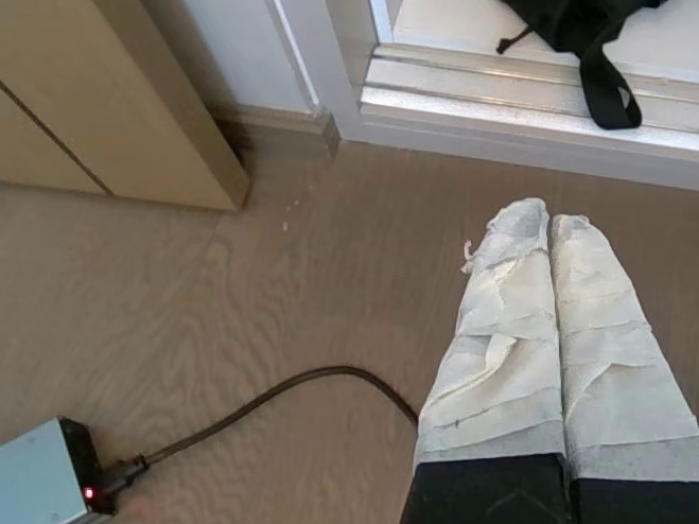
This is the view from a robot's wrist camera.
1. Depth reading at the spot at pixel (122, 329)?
83.4 cm
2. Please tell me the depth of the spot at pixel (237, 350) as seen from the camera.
79.7 cm
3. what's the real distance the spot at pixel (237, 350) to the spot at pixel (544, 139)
42.4 cm
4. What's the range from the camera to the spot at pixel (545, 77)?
78.7 cm
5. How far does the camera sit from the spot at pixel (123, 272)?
86.4 cm
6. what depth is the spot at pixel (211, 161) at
75.8 cm
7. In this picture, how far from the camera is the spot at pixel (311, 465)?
72.9 cm
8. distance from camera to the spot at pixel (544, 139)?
77.8 cm
